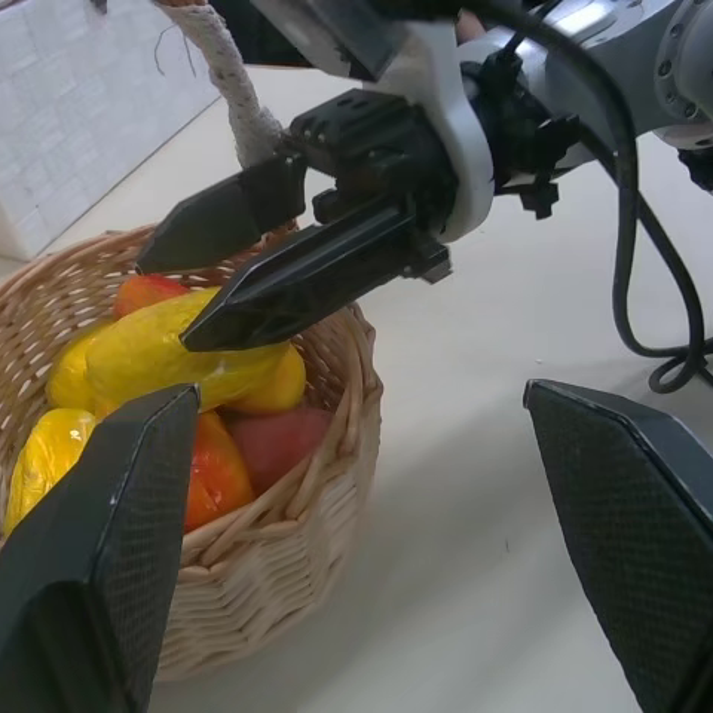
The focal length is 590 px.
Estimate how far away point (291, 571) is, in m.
0.198
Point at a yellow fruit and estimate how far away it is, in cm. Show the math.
Pixel: (278, 394)
Edge pixels: (252, 414), (304, 366)
Apparent size = √((304 - 252)² + (414 - 366)²) = 71 px
Physical size ≈ 3.0 cm
Distance = focal length × physical size / apparent size = 590 × 3.0 / 71 = 24.9 cm
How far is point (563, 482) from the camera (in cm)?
8.9
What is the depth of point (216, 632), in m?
0.207
